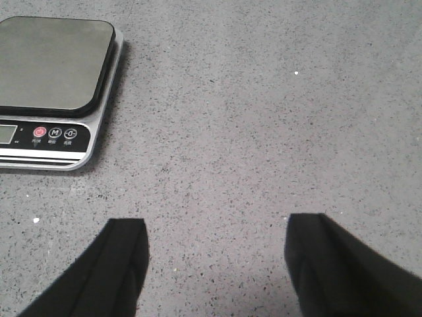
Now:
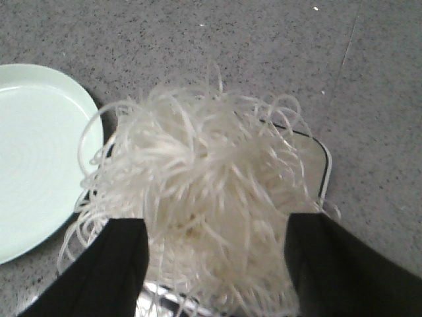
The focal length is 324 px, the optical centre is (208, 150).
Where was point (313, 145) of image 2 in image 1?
[105, 24]
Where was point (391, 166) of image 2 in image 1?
[172, 41]
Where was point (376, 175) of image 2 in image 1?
[162, 46]
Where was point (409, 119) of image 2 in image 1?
[182, 16]
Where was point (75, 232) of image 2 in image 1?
out of view
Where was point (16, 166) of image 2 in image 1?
out of view
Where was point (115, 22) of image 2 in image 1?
out of view
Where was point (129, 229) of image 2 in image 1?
on the gripper
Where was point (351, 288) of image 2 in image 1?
on the gripper
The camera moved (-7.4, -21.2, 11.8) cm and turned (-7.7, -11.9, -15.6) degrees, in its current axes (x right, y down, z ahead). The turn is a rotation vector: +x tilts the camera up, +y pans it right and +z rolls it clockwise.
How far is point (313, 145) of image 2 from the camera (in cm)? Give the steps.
In image 1: (105, 24)
Lens distortion: small
With the camera's turn undone = (105, 24) rotated by (7.7, 11.9, 15.6) degrees = (215, -39)
Shift in y = -39 − 145 = -184 px
Pixels from centre = -39 − 150 = -189 px
Depth = (focal length × move down − pixels from centre × move ahead) / shift = (324 × (-21.2) − (-189) × 11.8) / (-184) = (-6868.8 − (-2230.2)) / (-184) = -4638.6 / (-184) = 25.2 cm
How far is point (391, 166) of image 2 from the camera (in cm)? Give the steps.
In image 1: (172, 41)
Lens distortion: small
With the camera's turn undone = (172, 41) rotated by (7.7, 11.9, 15.6) degrees = (278, -8)
Shift in y = -8 − 166 = -174 px
Pixels from centre = -8 − 150 = -158 px
Depth = (focal length × move down − pixels from centre × move ahead) / shift = (324 × (-21.2) − (-158) × 11.8) / (-174) = (-6868.8 − (-1864.4)) / (-174) = -5004.4 / (-174) = 28.8 cm
